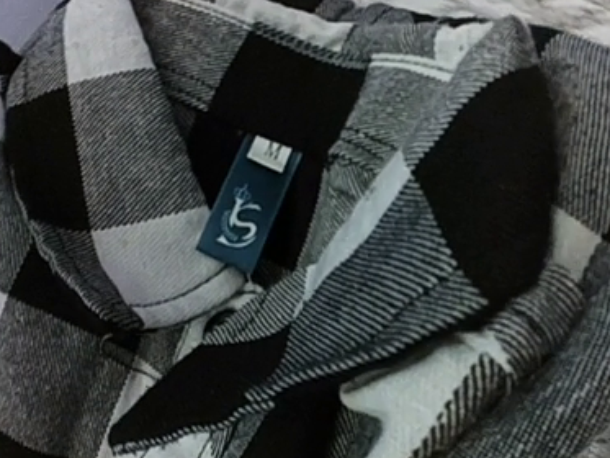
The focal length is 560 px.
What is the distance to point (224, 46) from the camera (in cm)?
14.2

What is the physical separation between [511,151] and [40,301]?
0.123 meters

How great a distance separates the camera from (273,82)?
0.139 metres

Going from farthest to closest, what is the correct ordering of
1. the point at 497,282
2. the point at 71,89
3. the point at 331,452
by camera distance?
1. the point at 71,89
2. the point at 331,452
3. the point at 497,282

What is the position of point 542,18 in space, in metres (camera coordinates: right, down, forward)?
(0.130, -0.118, 0.280)

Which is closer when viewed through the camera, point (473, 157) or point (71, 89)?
point (473, 157)

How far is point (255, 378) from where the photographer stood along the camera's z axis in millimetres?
104

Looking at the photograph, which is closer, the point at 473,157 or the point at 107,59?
the point at 473,157

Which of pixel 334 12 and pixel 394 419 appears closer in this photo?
pixel 394 419

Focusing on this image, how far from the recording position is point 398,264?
0.267ft

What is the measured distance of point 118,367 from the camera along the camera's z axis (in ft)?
0.469

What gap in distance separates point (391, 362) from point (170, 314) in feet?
0.241

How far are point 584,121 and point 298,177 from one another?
0.072m

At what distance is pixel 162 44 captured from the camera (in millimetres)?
144

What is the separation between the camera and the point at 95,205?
0.133 meters

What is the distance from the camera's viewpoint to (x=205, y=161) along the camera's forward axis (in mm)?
145

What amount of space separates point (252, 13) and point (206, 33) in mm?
13

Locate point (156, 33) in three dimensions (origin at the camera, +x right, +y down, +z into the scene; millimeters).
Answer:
(-41, -53, 144)

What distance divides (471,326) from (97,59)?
11.1 centimetres

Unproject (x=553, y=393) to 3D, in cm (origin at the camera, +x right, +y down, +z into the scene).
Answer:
(3.2, 2.1, 6.5)

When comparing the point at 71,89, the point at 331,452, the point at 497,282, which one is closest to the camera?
the point at 497,282

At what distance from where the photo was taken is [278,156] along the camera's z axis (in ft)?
0.447

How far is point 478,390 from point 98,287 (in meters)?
0.102
